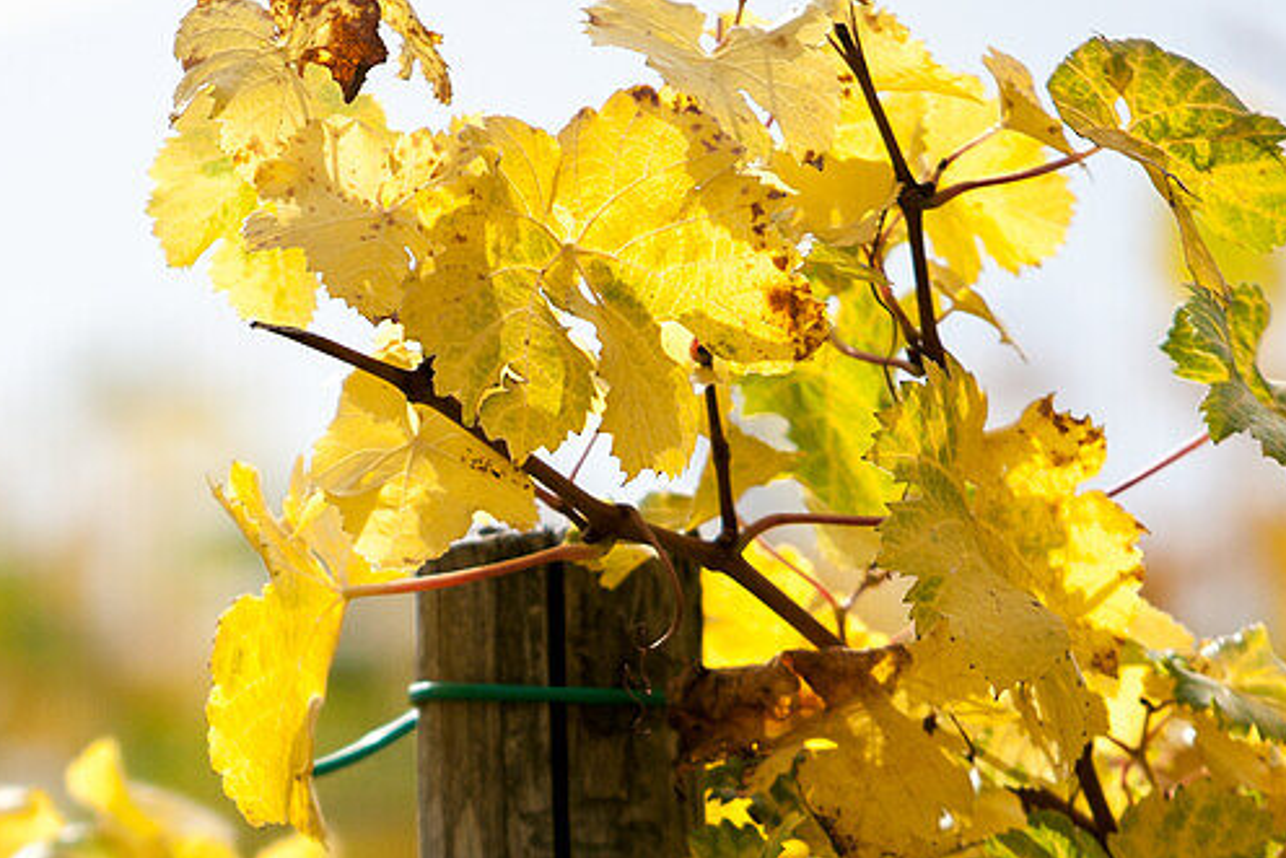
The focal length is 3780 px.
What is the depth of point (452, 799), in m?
1.182
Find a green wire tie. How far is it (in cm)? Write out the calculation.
Position in the image: (478, 695)
Edges: (312, 765), (662, 693)
Size in the image = √((662 − 312)² + (765 − 693)²) = 357 px
Physical size ≈ 11.9 cm
Depth = focal length × physical size / size in the image = 3780 × 11.9 / 357 = 126.0 cm
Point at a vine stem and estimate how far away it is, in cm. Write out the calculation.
Position in the image: (566, 488)
Edges: (257, 317), (833, 636)
Size in the image = √((833 − 257)² + (636 − 317)²) = 658 px
Physical size ≈ 18.5 cm
Depth = focal length × physical size / size in the image = 3780 × 18.5 / 658 = 106.3 cm
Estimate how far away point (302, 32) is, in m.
0.991
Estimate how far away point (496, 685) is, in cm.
116.3
